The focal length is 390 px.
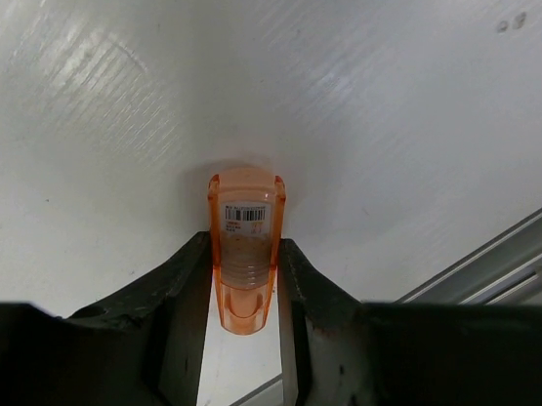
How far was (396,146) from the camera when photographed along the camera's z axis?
14.0cm

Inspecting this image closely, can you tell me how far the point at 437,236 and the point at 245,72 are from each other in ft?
0.363

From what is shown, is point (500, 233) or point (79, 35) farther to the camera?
point (500, 233)

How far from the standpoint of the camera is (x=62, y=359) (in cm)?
3.1

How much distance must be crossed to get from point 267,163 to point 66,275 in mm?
96

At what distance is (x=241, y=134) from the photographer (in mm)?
129

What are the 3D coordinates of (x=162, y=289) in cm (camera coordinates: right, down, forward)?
(-2.6, 2.1, 9.1)

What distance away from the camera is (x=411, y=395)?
1.19 inches

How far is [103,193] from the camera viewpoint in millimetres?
135

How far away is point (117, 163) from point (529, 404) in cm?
12.6

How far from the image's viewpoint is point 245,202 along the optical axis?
125mm

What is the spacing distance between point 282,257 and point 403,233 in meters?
0.070

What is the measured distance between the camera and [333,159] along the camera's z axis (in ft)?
0.458

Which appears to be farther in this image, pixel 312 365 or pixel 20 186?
pixel 20 186

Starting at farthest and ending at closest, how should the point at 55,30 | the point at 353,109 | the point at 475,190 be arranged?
the point at 475,190, the point at 353,109, the point at 55,30

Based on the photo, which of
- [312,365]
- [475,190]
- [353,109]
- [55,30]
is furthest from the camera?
[475,190]

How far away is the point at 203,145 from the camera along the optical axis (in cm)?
13.0

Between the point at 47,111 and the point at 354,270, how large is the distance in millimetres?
136

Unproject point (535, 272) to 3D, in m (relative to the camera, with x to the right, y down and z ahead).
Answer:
(0.141, 0.037, 0.207)

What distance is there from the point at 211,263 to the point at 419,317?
8.2 centimetres

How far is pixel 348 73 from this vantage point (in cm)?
12.2

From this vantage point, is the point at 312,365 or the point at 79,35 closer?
the point at 312,365

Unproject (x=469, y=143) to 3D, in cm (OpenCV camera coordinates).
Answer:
(7.3, -2.2, 14.3)
